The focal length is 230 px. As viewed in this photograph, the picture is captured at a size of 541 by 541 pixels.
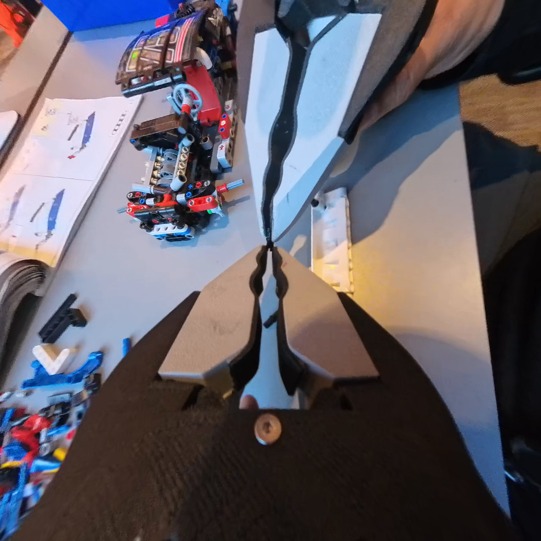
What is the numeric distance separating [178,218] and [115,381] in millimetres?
142

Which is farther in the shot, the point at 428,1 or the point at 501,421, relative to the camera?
the point at 501,421

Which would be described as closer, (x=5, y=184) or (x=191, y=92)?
(x=191, y=92)

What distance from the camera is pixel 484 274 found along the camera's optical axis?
0.677ft

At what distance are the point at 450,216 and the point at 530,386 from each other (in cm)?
11.6

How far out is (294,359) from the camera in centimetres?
6.9

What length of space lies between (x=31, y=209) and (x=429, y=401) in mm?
415

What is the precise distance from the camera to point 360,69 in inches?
3.55

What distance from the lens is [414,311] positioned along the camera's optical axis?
14.4 cm

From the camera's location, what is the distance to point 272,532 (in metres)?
0.04

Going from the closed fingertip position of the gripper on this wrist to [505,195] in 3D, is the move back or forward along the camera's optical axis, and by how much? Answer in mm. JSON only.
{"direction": "forward", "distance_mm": 69}

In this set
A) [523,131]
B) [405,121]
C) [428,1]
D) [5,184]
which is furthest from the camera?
[523,131]

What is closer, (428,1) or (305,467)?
(305,467)

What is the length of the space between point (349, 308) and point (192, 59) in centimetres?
21.5

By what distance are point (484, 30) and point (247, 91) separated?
0.13 metres

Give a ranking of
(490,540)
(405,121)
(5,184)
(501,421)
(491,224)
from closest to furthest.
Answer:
(490,540) < (501,421) < (405,121) < (491,224) < (5,184)

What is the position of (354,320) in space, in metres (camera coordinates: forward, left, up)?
(0.082, -0.030, -0.018)

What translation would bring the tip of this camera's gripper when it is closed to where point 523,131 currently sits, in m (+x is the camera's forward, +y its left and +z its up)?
(0.651, -0.895, 0.478)

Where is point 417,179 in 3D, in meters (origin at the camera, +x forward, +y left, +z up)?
(0.168, -0.108, 0.067)

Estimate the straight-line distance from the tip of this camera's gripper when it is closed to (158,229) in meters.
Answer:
0.11

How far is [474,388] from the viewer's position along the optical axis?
125 mm

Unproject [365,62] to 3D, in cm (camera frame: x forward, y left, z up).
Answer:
(8.9, -3.7, 8.1)

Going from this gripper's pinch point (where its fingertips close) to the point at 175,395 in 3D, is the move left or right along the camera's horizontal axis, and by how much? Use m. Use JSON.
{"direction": "left", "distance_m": 0.025}

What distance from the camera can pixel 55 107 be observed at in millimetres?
343

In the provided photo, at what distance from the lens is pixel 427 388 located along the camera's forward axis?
6.1 centimetres

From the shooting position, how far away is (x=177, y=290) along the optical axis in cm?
19.6

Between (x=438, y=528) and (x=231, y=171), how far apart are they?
23.8 cm
